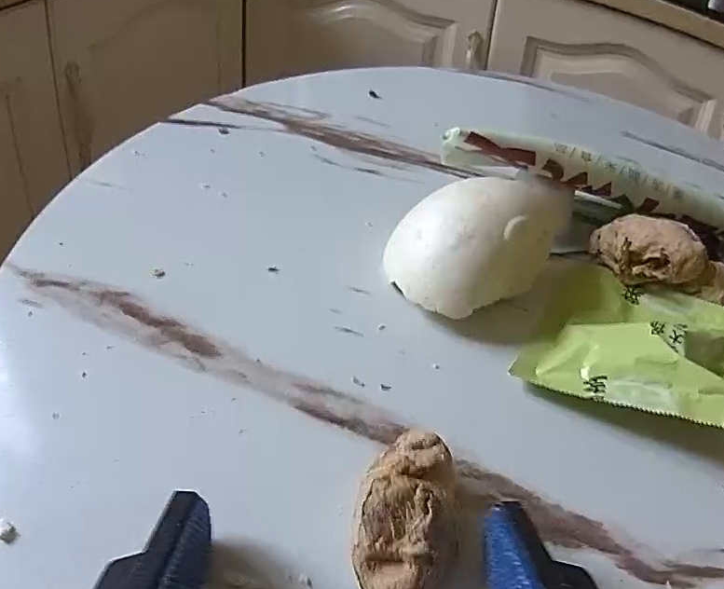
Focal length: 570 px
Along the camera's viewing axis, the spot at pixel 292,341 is 19.8 cm out.
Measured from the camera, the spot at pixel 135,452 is 15.8 cm away.
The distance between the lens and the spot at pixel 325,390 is 18.3 cm.
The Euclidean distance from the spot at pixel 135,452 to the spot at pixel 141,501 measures 1.8 cm.
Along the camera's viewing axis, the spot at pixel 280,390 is 18.2 cm out.
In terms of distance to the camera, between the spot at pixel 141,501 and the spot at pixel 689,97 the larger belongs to the spot at pixel 689,97.
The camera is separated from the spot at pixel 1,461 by 14.7 cm.
